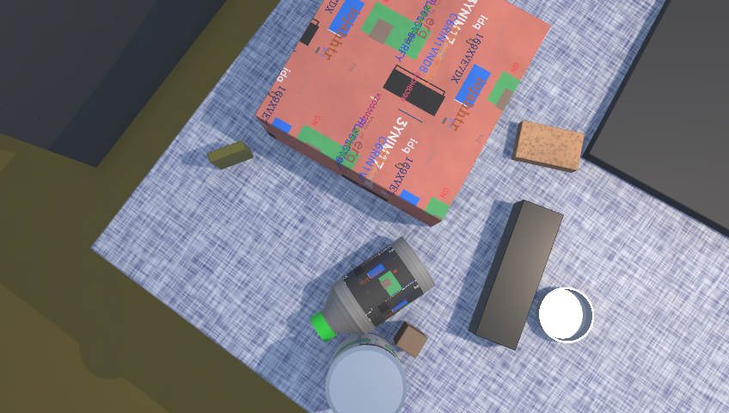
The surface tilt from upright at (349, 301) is 77°.
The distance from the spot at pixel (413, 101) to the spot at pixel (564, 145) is 18.7cm.
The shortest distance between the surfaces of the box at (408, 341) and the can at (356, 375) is 0.5cm.
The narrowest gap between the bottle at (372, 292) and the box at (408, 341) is 1.5cm.
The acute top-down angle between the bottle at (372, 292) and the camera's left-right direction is 34°.
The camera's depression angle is 85°.
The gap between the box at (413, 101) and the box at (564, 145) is 2.9cm.
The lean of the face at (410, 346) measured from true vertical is 90°.
